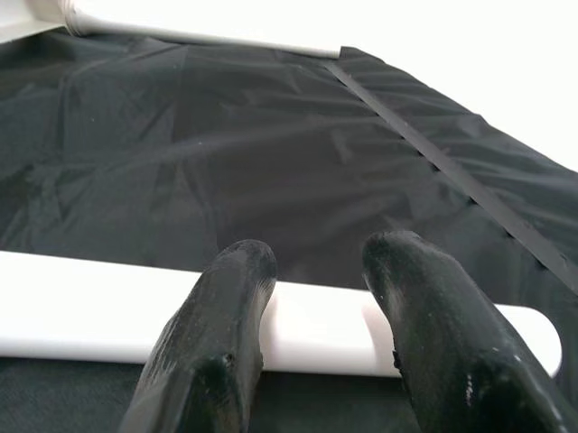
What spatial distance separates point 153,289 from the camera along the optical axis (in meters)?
0.121

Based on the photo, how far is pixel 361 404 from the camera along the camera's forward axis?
0.114 m

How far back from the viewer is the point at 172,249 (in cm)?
17.1

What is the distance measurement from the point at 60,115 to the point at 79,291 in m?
0.179

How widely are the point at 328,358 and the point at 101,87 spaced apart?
26.8 centimetres

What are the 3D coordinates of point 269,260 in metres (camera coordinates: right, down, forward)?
(-0.005, 0.013, 0.096)

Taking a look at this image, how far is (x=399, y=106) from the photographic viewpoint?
1.234ft

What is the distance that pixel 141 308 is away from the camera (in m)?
0.117

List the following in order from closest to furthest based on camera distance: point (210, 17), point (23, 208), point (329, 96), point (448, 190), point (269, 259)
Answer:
1. point (269, 259)
2. point (23, 208)
3. point (448, 190)
4. point (329, 96)
5. point (210, 17)

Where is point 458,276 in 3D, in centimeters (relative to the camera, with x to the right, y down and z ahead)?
(3.3, 1.3, 6.9)

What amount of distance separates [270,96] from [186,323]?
302 mm

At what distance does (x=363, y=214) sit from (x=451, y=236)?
0.166ft

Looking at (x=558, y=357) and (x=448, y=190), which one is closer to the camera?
(x=558, y=357)

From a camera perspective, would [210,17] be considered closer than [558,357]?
No

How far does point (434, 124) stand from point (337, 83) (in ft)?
0.406

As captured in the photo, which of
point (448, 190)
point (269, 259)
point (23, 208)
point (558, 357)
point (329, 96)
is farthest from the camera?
point (329, 96)

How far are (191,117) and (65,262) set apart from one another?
181 millimetres

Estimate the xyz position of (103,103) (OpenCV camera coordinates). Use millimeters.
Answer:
(-135, -79, 267)

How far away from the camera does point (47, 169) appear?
0.206 metres

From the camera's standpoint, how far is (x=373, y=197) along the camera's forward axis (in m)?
0.234

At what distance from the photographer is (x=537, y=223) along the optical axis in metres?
0.226

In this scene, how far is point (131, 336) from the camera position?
11.5 centimetres

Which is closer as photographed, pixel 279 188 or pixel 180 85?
pixel 279 188
